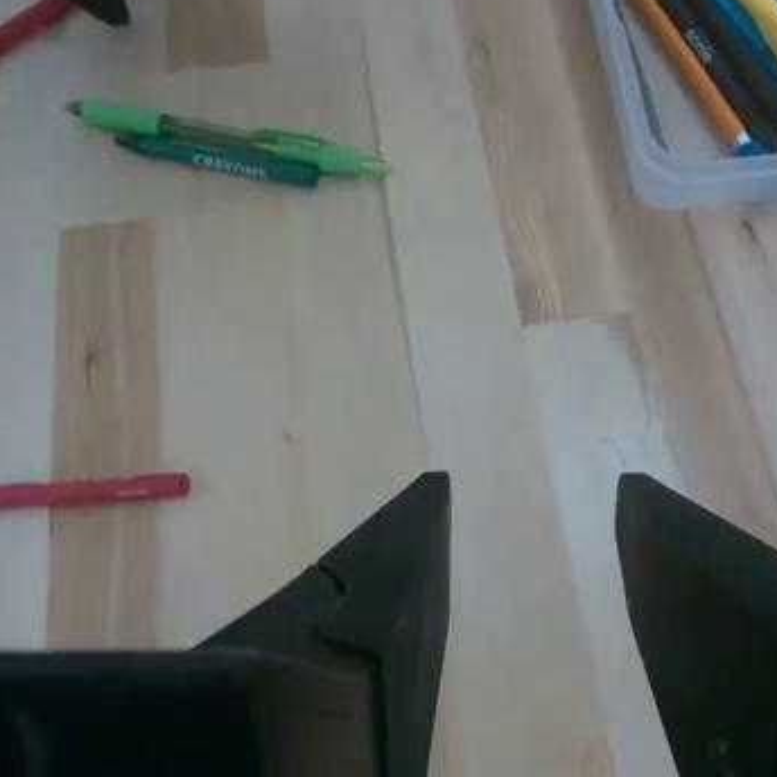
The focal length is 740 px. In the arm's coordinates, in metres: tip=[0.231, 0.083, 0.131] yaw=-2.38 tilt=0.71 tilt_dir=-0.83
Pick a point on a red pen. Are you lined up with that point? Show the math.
Red pen: at (170, 484)
Spot straight below the gripper: (486, 584)
Gap right in the picture ≈ -0.111 m
Gap up in the picture ≈ 0.033 m
Picture right, in the arm's axes = (cos(yaw), sin(yaw)) = (cos(-2.38), sin(-2.38)) = (-0.724, -0.690)
Picture up, in the arm's axes = (-sin(yaw), cos(yaw)) = (0.690, -0.724)
Move = gap right × picture right + gap up × picture up = -0.111 × (-0.724, -0.690) + 0.033 × (0.690, -0.724) = (0.103, 0.053) m
New position = tip + move = (0.231, 0.083) + (0.103, 0.053) = (0.334, 0.136) m
Length of the move = √(0.103² + 0.053²) = 0.116 m
Lined up (within 0.02 m)? 0.116 ≥ 0.02, so no
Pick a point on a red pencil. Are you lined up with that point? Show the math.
Red pencil: at (28, 21)
Spot straight below the gripper: (486, 584)
Gap right in the picture ≈ -0.207 m
Gap up in the picture ≈ 0.243 m
Picture right, in the arm's axes = (cos(yaw), sin(yaw)) = (cos(-2.38), sin(-2.38)) = (-0.724, -0.690)
Picture up, in the arm's axes = (-sin(yaw), cos(yaw)) = (0.690, -0.724)
Move = gap right × picture right + gap up × picture up = -0.207 × (-0.724, -0.690) + 0.243 × (0.690, -0.724) = (0.318, -0.033) m
New position = tip + move = (0.231, 0.083) + (0.318, -0.033) = (0.549, 0.050) m
Length of the move = √(0.318² + (-0.033)²) = 0.320 m
Lined up (within 0.02 m)? 0.320 ≥ 0.02, so no
